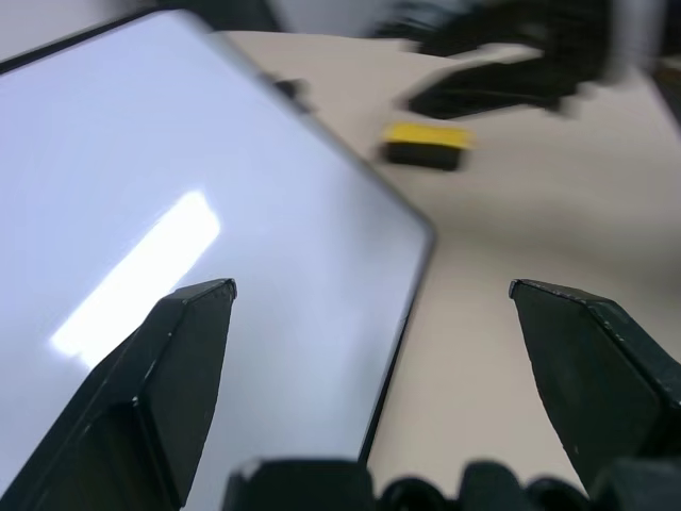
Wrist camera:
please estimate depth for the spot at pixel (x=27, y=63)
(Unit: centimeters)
I'd estimate 17.2 centimeters.
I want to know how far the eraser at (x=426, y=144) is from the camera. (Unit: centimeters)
Approximately 35.5 centimeters.
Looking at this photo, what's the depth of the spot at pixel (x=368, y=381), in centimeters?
Estimated at 19.7 centimeters.
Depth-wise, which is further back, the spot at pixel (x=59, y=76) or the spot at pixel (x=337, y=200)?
the spot at pixel (x=337, y=200)
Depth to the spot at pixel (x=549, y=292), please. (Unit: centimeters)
Its depth is about 8.8 centimeters.
